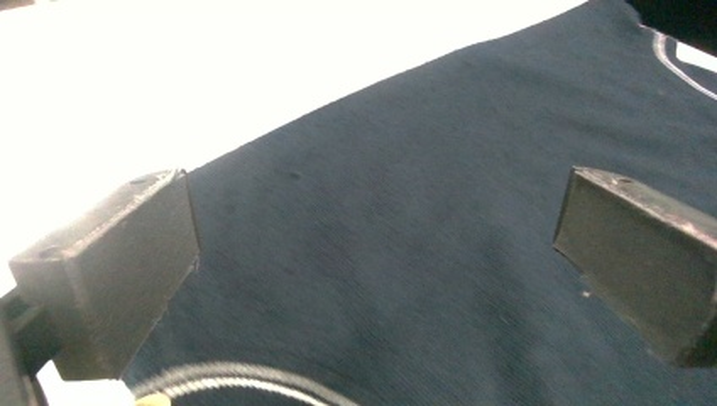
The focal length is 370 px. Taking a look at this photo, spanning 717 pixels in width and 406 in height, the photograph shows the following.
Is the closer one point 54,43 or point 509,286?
point 509,286

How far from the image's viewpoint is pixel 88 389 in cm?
12.5

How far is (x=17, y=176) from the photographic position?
0.188m

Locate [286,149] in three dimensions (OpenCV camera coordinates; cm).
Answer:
(-4.1, -3.0, 20.8)

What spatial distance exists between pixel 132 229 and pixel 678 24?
1.794ft

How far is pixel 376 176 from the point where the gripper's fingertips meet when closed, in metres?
0.101

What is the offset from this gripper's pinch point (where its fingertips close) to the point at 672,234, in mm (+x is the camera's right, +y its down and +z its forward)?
(46, 10, -49)

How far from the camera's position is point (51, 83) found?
232mm

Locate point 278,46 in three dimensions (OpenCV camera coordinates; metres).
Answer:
(-0.064, -0.124, 0.290)

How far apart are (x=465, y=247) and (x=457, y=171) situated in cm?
5.2

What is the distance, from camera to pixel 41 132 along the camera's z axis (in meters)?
0.207

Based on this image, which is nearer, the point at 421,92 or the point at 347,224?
the point at 347,224

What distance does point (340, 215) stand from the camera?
0.189m

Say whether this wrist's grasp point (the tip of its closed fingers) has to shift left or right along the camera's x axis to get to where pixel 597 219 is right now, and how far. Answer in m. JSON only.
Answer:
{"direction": "right", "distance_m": 0.043}

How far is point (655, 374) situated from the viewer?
0.161 meters

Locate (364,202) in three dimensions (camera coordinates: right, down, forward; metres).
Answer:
(0.003, -0.001, 0.197)

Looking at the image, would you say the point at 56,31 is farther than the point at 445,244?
Yes

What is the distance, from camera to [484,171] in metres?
0.223

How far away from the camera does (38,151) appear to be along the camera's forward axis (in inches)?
7.84

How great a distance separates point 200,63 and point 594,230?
0.893 feet

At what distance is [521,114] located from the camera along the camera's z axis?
260 millimetres

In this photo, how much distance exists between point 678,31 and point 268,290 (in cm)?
50.5

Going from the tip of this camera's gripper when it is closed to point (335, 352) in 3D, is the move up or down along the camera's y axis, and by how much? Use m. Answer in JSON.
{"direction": "down", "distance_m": 0.064}

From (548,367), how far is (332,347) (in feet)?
0.305

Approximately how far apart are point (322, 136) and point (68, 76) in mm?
175
